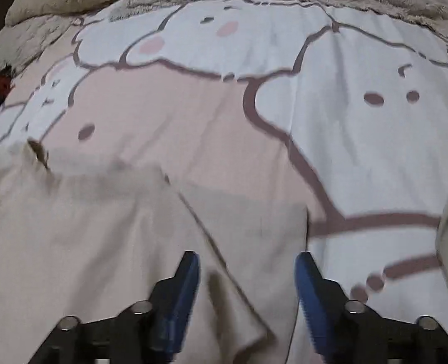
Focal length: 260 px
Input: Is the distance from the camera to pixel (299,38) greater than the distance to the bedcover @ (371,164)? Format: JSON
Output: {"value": true}
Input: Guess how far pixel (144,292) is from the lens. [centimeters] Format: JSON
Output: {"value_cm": 16.4}
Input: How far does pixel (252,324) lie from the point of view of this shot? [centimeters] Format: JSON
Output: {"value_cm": 13.6}
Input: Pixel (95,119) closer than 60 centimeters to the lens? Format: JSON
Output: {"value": true}
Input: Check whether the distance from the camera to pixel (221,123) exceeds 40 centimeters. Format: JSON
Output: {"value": false}
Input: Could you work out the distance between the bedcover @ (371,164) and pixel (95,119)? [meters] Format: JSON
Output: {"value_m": 0.288}
